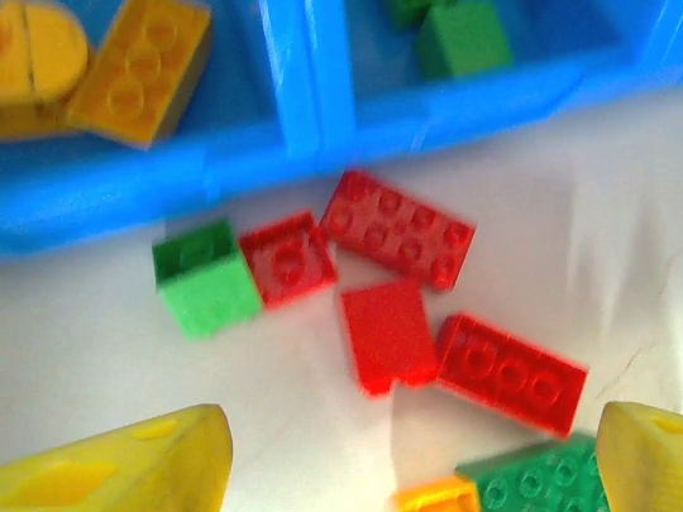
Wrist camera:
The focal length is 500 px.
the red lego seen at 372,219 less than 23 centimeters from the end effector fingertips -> Yes.
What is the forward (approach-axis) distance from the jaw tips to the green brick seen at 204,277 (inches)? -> Around 3.5 inches.
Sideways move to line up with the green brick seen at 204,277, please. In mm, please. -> 76 millimeters to the left.
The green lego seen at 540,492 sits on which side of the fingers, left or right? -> Right.
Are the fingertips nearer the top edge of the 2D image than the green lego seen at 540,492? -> Yes.
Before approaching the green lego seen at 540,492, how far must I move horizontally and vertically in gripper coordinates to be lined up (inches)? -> 2.1 inches to the right; 4.3 inches down.
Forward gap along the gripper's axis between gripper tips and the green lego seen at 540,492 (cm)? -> Around 7.1 centimeters.
